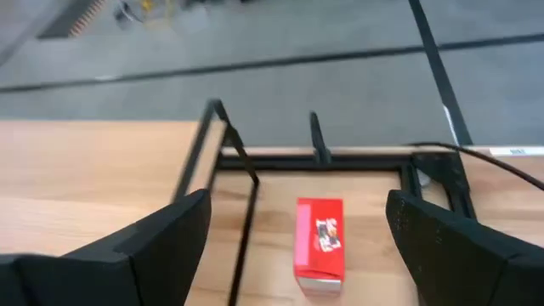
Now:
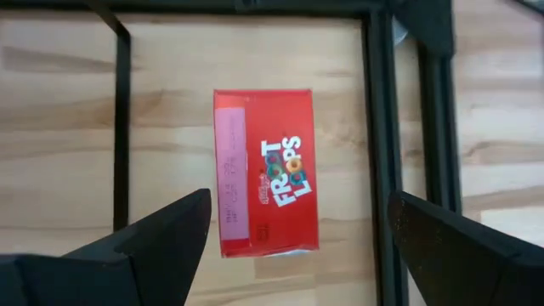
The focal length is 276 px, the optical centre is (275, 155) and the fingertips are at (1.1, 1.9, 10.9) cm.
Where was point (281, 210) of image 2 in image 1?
[325, 253]
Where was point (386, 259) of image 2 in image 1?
out of view
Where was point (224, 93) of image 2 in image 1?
[302, 198]
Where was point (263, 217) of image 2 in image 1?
[315, 255]
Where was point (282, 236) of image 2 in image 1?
[325, 267]
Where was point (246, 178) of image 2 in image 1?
[308, 236]
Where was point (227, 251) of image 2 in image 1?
[296, 271]
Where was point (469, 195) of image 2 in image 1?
out of view
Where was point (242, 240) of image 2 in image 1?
[304, 266]
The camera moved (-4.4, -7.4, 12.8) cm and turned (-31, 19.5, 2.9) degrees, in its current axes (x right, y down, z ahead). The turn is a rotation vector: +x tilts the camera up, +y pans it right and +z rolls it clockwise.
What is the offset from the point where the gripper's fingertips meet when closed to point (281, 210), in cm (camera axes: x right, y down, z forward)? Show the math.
In image 1: (325, 253)
Lens distortion: small
Without the rotation = (325, 253) rotated by (31, -19.5, -2.9) degrees = (229, 97)
Disparity in y = 97 - 210 = -113 px
Pixels from centre = 97 - 155 = -58 px
Depth = (focal length × move down - pixels from centre × move ahead) / disparity = (276 × (-7.4) - (-58) × 12.8) / (-113) = (-2042.4 - (-742.4)) / (-113) = -1300 / (-113) = 11.5 cm
Right of the camera = (x - centre x) × depth / focal length = (281 - 275) × 11.5 / 276 = 0.2 cm
Down from the camera = (y - centre y) × depth / focal length = (210 - 155) × 11.5 / 276 = 2.3 cm
Offset = (right, down, depth) - fingertips = (0.2, 2.3, 11.5) - (1.1, 1.9, 10.9) = (-0.9, 0.4, 0.6) cm
Between the fingers? yes
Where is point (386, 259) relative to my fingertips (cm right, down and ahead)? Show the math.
In image 1: out of view, so can't triangulate
Depth ≈ 24.4 cm
Right of the camera = (x - centre x) × depth / focal length = (386 - 275) × 24.4 / 276 = 9.8 cm
Down from the camera = (y - centre y) × depth / focal length = (259 - 155) × 24.4 / 276 = 9.2 cm
Offset = (right, down, depth) - fingertips = (9.8, 9.2, 24.4) - (1.1, 1.9, 10.9) = (8.7, 7.3, 13.5) cm
Between the fingers? no
